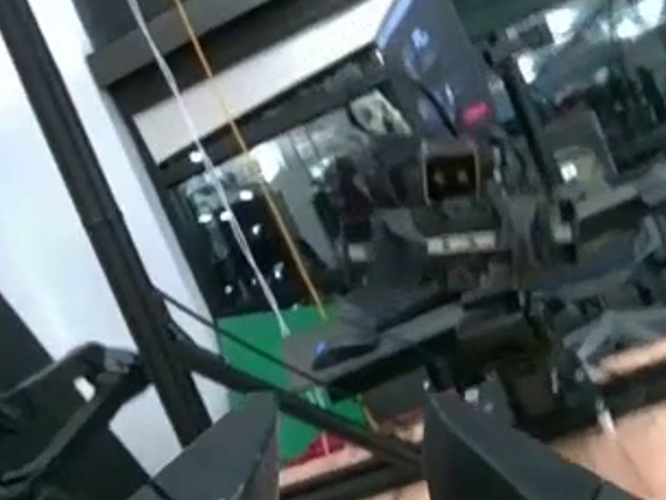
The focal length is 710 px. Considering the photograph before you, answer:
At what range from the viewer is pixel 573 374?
0.76 m

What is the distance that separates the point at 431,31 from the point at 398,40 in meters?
0.10

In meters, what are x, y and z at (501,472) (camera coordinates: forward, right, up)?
(0.076, 0.018, -0.024)

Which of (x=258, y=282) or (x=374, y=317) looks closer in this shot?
(x=374, y=317)

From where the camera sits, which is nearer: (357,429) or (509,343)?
(509,343)

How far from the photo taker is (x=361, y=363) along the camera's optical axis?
3.932 ft

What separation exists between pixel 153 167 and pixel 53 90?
3.08 m

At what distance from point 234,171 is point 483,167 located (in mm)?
3216

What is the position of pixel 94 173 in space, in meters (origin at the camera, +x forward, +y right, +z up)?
(0.759, -0.259, 0.083)

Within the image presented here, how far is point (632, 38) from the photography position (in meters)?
3.46

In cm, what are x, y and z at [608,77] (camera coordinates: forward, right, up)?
(348.9, 129.7, 81.2)

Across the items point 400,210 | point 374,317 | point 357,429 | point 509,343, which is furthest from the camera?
point 374,317

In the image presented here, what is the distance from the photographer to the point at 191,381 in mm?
784

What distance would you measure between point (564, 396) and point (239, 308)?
124.84 inches

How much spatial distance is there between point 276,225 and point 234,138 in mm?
500

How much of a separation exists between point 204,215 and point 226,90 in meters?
0.65

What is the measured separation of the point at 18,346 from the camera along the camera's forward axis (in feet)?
9.35

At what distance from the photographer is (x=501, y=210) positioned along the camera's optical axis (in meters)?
0.56

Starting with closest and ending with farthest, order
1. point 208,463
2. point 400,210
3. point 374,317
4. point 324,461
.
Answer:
point 208,463 < point 400,210 < point 324,461 < point 374,317

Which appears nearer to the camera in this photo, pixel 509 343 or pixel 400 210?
pixel 400 210

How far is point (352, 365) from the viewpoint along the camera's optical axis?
119.8 cm

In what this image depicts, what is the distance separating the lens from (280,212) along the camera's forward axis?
3719mm

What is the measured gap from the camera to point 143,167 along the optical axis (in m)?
3.74
